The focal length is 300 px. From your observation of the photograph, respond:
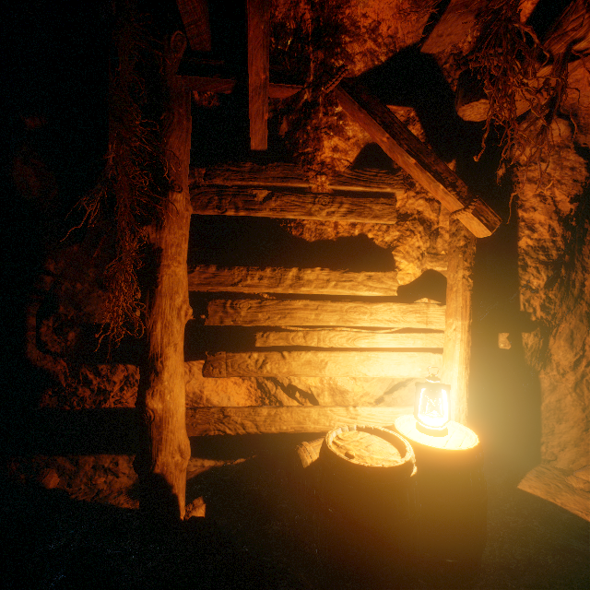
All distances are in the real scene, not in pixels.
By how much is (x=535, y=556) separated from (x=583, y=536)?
2.35ft

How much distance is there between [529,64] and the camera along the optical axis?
1.85 metres

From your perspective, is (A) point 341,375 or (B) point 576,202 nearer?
(A) point 341,375

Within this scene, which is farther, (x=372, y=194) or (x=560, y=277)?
(x=560, y=277)

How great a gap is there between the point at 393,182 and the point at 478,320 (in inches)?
68.9

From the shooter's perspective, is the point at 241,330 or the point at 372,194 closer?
the point at 372,194

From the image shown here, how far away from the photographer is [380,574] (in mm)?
1723

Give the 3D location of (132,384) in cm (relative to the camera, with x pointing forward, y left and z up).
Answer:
(309, 170, -94)

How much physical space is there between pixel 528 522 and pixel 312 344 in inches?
106

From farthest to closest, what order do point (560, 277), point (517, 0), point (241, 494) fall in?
point (560, 277), point (241, 494), point (517, 0)

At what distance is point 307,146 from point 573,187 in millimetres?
2721

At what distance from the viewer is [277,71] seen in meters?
2.48

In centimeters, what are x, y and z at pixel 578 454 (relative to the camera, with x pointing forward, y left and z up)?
(362, -348, -195)

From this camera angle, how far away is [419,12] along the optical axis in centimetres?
216

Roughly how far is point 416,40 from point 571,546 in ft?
14.8

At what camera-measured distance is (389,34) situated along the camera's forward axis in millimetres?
2270

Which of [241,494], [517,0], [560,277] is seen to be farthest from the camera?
[560,277]

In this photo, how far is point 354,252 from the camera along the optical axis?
119 inches

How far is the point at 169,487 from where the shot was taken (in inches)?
95.6

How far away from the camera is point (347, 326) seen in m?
3.14

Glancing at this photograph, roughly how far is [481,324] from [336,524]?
2510 mm

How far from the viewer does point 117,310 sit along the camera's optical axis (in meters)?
2.05

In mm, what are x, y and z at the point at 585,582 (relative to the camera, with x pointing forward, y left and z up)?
(2152, -2122, -2095)
